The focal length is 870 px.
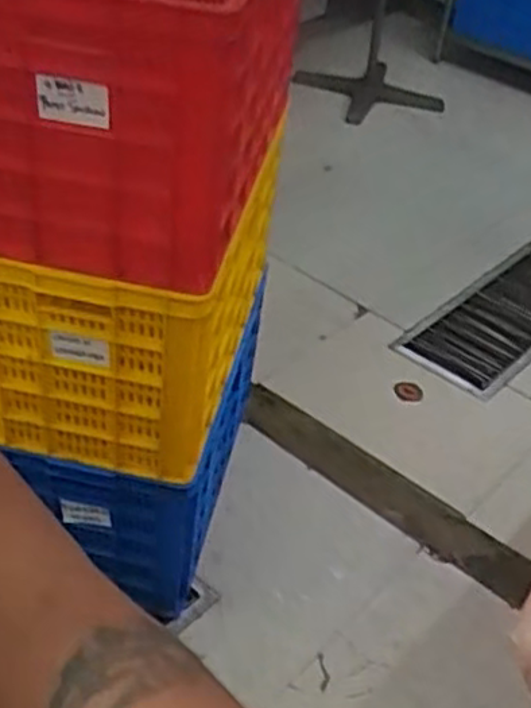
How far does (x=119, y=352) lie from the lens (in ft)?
3.861

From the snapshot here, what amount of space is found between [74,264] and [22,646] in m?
0.852

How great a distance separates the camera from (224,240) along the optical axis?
1.115 meters

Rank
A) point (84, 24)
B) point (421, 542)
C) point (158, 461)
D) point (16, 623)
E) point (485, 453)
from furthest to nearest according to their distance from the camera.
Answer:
point (485, 453) > point (421, 542) > point (158, 461) > point (84, 24) > point (16, 623)

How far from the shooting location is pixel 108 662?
25.2cm

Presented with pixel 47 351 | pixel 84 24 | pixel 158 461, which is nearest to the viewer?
pixel 84 24

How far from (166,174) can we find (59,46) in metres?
0.190

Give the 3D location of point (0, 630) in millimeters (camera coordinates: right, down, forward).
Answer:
(-83, 86, 268)

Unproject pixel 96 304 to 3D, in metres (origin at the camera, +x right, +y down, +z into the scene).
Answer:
(-0.218, -0.064, 1.113)

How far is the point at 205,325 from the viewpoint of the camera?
3.726 feet

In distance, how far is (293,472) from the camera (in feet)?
6.207

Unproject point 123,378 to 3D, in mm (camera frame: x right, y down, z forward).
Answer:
(-198, 34, 1206)

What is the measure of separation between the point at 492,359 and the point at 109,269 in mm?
1507

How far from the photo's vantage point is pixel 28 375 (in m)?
1.231

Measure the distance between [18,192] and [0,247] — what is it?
127mm

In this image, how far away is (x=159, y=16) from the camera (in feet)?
2.787

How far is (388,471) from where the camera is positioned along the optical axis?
1964 mm

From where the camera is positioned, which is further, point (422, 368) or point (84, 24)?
point (422, 368)

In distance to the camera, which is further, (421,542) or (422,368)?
(422,368)

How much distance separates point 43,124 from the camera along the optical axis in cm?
97.0

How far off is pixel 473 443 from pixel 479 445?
0.047 feet

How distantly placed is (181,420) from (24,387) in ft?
0.758

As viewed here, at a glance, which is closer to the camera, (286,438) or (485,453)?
(286,438)
